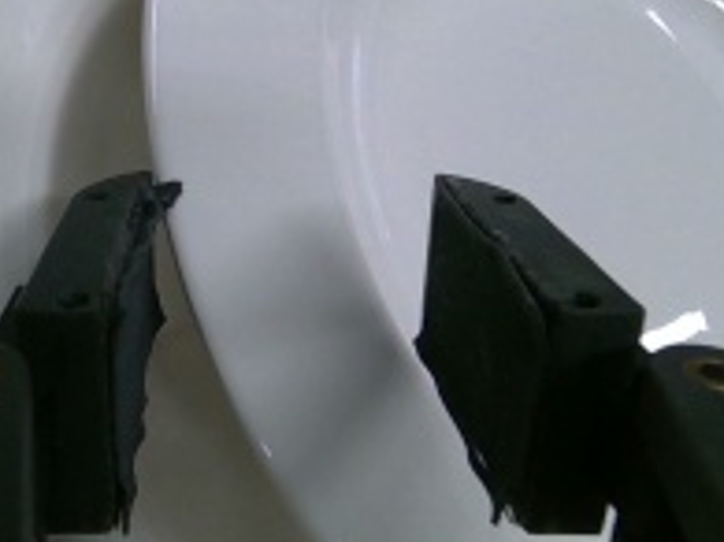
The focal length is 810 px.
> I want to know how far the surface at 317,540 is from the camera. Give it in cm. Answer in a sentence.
From where the picture was taken, the surface at 317,540 is about 9 cm away.
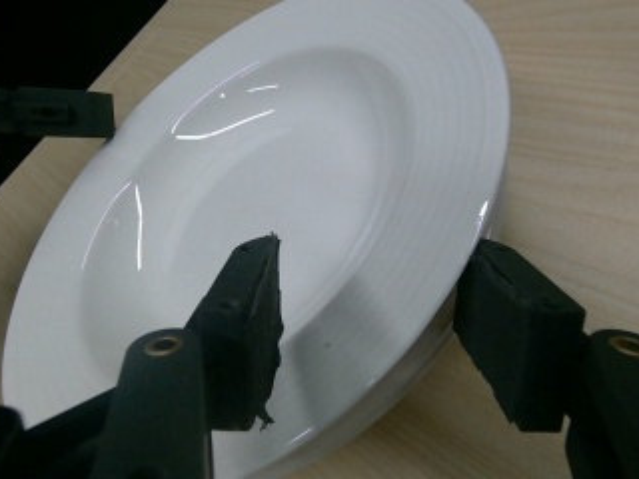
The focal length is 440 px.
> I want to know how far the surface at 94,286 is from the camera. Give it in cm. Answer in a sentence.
From where the picture was taken, the surface at 94,286 is about 20 cm away.
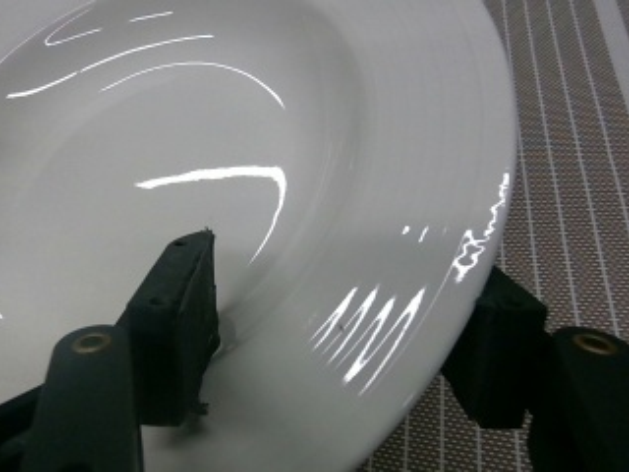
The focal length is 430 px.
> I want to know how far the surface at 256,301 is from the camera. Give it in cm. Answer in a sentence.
From where the picture was taken, the surface at 256,301 is about 9 cm away.
